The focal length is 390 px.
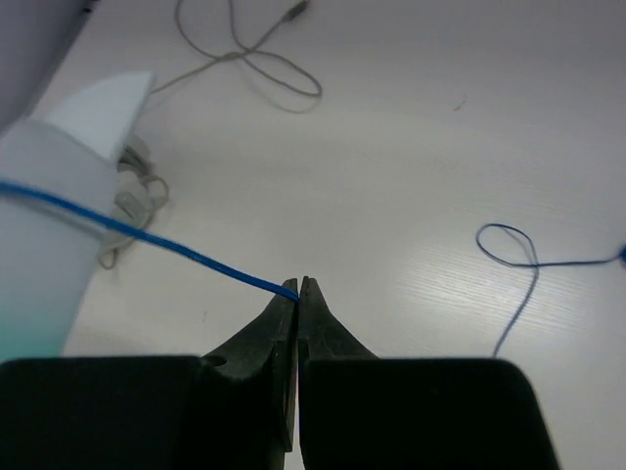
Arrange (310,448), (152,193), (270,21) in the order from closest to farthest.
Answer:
(310,448) → (152,193) → (270,21)

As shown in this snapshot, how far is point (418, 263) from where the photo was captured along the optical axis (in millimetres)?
405

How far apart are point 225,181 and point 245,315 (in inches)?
6.86

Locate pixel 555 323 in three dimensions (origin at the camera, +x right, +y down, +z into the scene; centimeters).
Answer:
(22.5, 8.0, 35.8)

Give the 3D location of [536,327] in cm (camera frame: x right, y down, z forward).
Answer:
(20.8, 8.4, 36.0)

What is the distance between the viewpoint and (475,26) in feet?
1.618

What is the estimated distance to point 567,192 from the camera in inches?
15.64

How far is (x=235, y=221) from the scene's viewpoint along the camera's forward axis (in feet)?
1.535

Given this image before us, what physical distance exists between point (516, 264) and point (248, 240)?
289 mm

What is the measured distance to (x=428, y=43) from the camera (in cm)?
50.0

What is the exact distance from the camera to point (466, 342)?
1.210 feet

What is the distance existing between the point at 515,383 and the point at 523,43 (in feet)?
1.832

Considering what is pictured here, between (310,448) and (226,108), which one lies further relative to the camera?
(226,108)

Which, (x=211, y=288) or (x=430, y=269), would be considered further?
(x=211, y=288)

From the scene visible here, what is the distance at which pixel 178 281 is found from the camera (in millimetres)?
456

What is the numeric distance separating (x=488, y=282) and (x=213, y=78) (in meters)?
0.455

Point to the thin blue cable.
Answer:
(148,238)

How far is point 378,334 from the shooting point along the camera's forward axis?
15.30 inches
